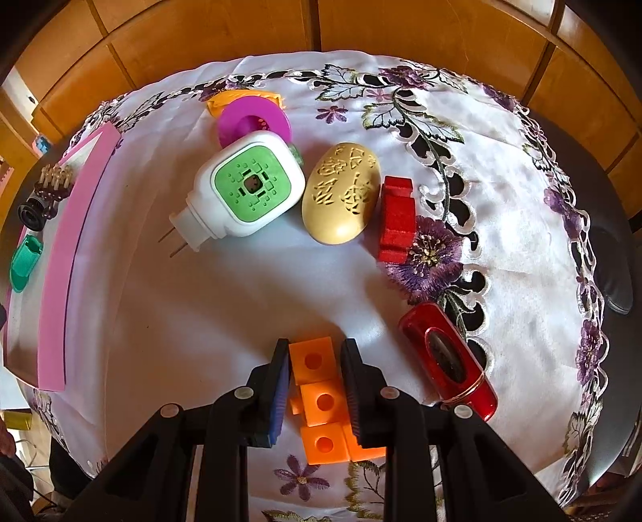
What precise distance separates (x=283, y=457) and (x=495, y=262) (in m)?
0.18

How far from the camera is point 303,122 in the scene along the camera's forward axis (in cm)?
18.0

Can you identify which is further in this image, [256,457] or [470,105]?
[470,105]

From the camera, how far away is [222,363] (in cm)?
12.5

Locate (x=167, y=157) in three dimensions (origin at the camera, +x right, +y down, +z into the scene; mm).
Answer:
(-136, -113, 176)

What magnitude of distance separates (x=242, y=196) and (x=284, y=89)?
174 millimetres

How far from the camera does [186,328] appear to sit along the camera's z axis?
0.13 meters

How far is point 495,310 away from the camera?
4.92 inches

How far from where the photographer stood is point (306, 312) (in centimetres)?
13.3

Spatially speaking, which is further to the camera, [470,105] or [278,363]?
[470,105]

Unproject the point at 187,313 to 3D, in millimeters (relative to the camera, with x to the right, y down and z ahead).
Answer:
(-77, 20, 135)

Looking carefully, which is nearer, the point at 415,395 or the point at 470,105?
the point at 415,395

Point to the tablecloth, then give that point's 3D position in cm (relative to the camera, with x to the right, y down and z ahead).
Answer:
(209, 301), at (-6.3, 1.2, 13.7)

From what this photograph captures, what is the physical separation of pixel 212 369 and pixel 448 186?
20.0cm

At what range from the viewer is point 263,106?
130 mm

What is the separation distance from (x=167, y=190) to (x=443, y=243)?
0.682 ft

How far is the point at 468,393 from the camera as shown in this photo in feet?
0.30

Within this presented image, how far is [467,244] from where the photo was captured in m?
0.14
